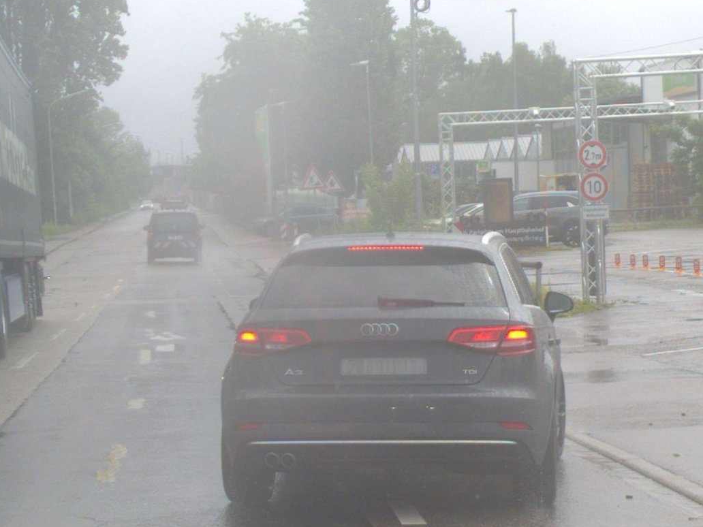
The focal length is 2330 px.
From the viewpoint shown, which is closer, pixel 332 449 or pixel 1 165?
pixel 332 449

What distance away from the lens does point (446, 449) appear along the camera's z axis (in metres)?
11.2

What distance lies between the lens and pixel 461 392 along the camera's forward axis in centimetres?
1131

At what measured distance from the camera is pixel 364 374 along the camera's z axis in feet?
37.6

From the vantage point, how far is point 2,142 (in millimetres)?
25236

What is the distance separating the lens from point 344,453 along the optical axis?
37.0ft

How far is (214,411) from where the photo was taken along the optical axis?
37.2 ft

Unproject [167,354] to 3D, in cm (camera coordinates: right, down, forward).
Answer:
(-89, 44, 1133)

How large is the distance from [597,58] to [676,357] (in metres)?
10.6

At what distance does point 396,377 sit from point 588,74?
22.6m

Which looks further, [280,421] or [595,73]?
[595,73]

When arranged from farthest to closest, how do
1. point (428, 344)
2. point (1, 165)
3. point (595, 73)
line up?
1. point (595, 73)
2. point (1, 165)
3. point (428, 344)

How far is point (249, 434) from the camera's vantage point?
37.5 ft

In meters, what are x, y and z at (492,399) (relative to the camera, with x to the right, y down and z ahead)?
(0.68, 0.65, 11.31)

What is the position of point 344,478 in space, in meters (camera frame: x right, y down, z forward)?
(-0.04, 1.05, 11.44)

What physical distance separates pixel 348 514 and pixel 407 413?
60 cm

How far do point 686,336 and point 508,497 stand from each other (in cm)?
1603

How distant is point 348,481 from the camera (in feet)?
37.0

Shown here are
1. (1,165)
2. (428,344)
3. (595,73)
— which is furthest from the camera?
(595,73)

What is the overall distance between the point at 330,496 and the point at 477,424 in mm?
804

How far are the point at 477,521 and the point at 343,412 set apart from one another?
2.81 ft

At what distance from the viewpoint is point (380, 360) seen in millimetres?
11441
